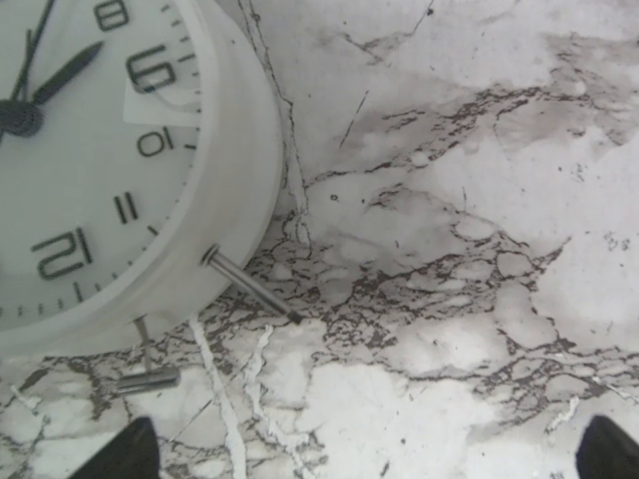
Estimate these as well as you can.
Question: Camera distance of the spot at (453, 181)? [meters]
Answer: 0.154 m, roughly.

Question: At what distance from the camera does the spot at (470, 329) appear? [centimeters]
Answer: Its depth is about 15.5 cm.

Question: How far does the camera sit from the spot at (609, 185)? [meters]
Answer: 0.153 m from the camera.

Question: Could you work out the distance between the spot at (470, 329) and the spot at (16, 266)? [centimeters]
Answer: I get 13.2 cm.

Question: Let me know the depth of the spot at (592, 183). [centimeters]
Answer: Somewhere near 15.3 cm.

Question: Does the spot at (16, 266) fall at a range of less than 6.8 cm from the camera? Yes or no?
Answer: no

